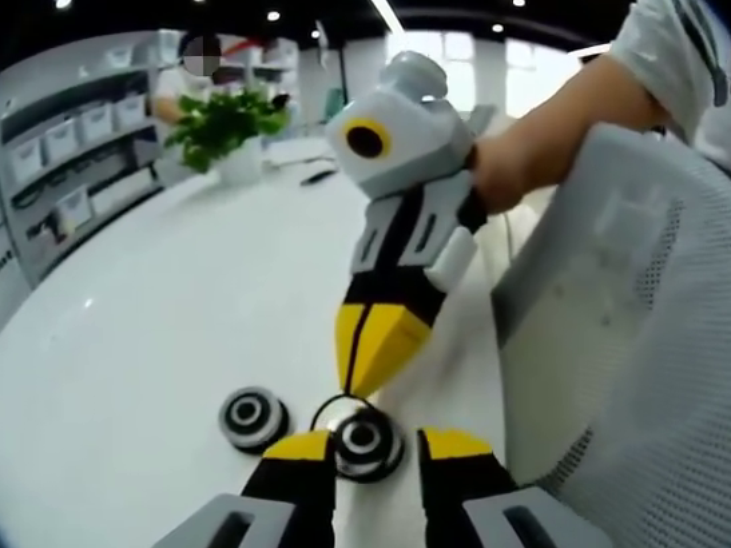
**Question:** Tell me which of the spot at pixel x=491, y=348 and the spot at pixel x=476, y=99 is more distant from the lens.
**Answer:** The spot at pixel x=476, y=99

**Question:** As seen in the photo, which lies farther from the camera: the spot at pixel x=394, y=86 or the spot at pixel x=559, y=122?
**Answer:** The spot at pixel x=559, y=122

**Question:** distance from camera to the spot at pixel x=521, y=138?
**Answer:** ~18.4 cm

**Question:** Estimate the camera's range to the spot at pixel x=140, y=329.
**Answer:** ~24.1 cm

**Question:** How much distance separates the camera from the spot at pixel x=434, y=460?
**Answer:** ~7.5 cm

**Question:** What is the Euclidean distance between the spot at pixel x=140, y=329 and the spot at pixel x=491, y=348?
**Answer:** ~35.1 cm

